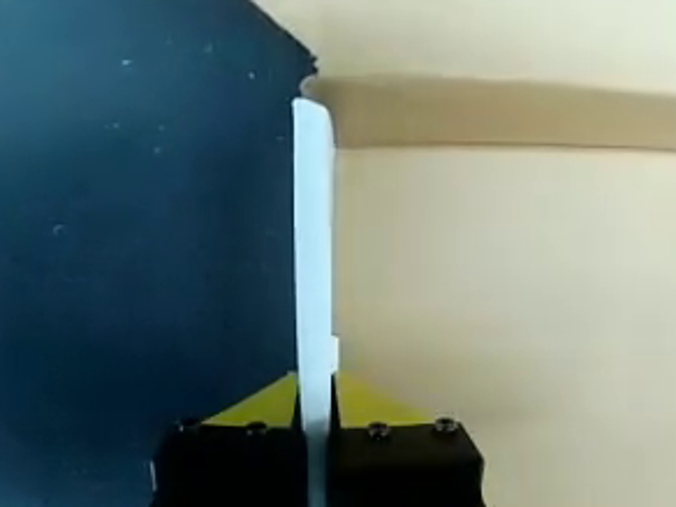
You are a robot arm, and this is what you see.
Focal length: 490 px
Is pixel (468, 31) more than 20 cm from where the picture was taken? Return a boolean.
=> False
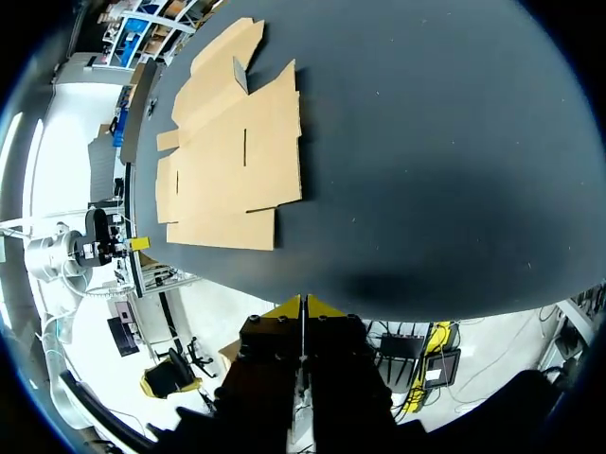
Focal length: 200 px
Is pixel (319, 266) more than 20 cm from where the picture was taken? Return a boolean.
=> False
